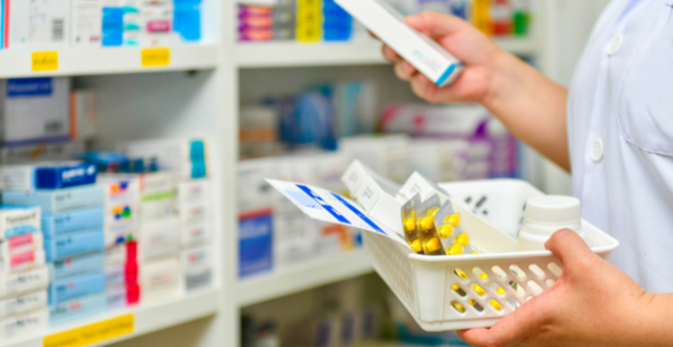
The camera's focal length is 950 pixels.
Is the camera closer to the small white box at pixel column 381, row 204 than to the spot at column 181, row 227? Return a boolean. Answer: true
distance camera the spot at column 124, row 41
[millimetres] Use a full sentence. Answer: The picture puts the spot at column 124, row 41 at a depth of 1168 mm.
Please report the distance between the lens and the white pill bottle. [millimetres] Use a full sentence. Answer: From the look of it, the white pill bottle is 894 mm from the camera.
